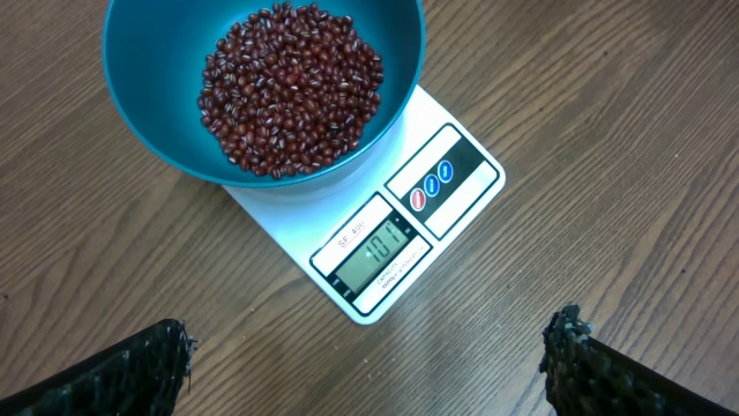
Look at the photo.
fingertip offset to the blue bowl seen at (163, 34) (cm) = left: 13, up: 7, forward: 18
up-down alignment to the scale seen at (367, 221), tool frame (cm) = down: 5
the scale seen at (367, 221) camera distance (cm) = 26
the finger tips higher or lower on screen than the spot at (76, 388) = higher
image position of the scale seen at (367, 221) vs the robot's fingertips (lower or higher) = higher
